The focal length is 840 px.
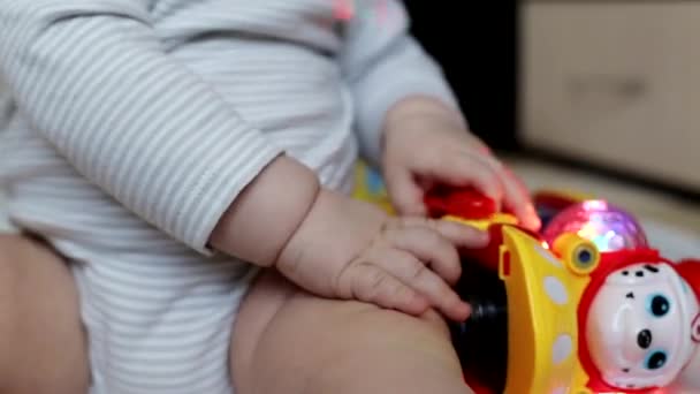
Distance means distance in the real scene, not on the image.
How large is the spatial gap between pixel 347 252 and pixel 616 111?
1.07m

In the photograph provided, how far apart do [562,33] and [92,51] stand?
3.87 ft

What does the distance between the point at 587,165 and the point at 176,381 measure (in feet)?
3.64

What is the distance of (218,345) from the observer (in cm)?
56

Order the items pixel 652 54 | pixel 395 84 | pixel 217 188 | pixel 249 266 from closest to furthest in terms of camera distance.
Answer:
pixel 217 188 → pixel 249 266 → pixel 395 84 → pixel 652 54

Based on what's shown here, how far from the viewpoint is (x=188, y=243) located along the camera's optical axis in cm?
51

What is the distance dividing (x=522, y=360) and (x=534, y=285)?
4 centimetres

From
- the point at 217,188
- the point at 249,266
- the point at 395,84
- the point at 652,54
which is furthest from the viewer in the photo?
the point at 652,54

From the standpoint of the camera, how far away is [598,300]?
0.46 m

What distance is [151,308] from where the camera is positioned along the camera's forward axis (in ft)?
1.81

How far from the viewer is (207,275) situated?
0.56 metres

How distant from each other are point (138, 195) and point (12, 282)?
0.11m

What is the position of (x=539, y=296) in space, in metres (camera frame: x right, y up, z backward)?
(0.10, -0.05, -0.45)

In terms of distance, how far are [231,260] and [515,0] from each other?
45.4 inches

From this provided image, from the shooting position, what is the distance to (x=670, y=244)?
76cm

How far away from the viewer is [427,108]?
2.27 ft

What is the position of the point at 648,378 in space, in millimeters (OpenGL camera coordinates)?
(164, -99, -461)

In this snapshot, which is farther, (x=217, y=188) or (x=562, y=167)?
(x=562, y=167)

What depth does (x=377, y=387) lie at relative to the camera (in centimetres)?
41

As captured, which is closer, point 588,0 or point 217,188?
point 217,188

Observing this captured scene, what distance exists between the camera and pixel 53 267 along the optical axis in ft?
1.90

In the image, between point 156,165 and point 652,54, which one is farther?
point 652,54

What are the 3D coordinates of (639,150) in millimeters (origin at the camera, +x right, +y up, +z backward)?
(483, 78, -1402)
